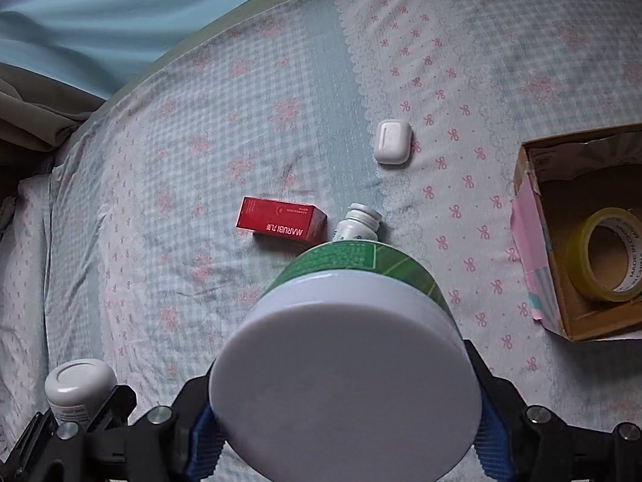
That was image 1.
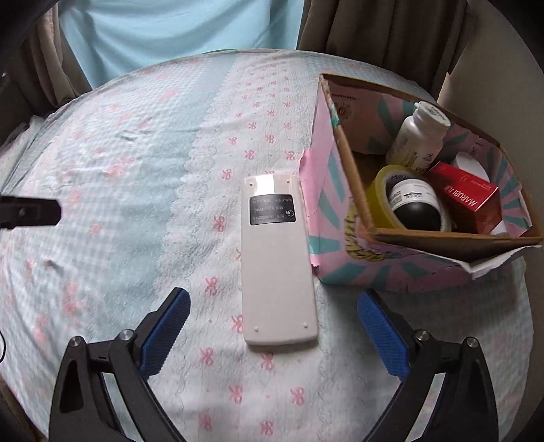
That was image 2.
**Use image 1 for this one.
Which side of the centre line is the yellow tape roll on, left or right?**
right

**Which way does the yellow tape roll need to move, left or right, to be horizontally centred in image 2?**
left

